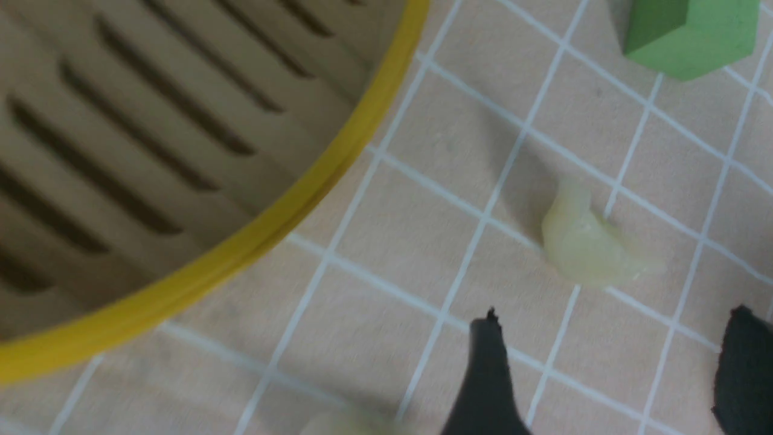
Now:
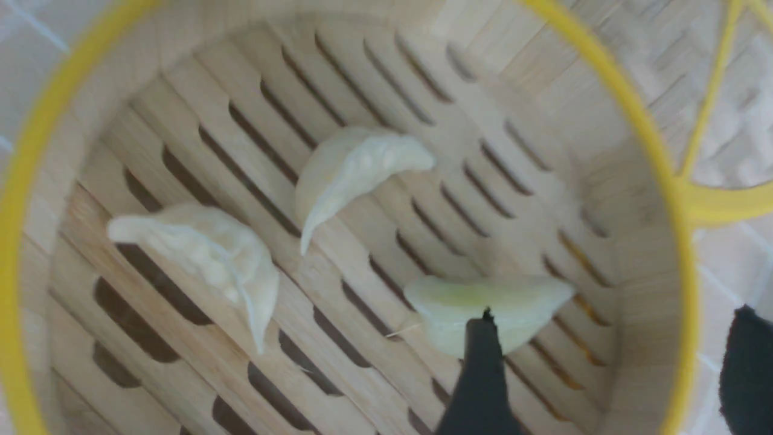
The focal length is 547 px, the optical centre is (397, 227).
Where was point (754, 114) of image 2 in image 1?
out of view
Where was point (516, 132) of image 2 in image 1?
out of view
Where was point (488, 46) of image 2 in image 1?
out of view
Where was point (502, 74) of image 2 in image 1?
out of view
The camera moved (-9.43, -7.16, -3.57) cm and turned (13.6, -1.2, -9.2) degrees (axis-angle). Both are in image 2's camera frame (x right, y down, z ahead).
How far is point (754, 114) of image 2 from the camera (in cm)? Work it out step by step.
Match in image 1: out of view, so can't triangulate
Depth ≈ 27.5 cm
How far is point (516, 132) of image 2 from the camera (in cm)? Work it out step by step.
Match in image 1: out of view, so can't triangulate
Depth ≈ 22.1 cm
